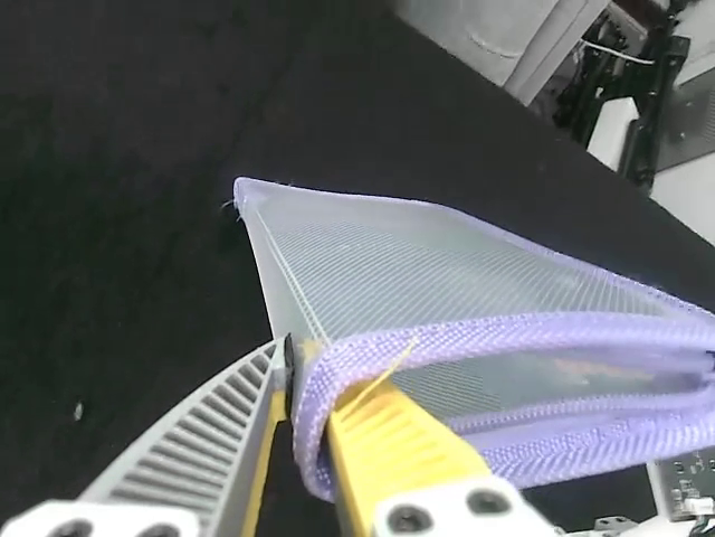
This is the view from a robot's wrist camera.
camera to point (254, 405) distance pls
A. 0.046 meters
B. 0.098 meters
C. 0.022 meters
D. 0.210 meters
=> B
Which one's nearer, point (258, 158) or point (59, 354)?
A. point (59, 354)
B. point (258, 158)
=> A
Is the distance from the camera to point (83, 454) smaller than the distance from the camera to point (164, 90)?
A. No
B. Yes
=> B
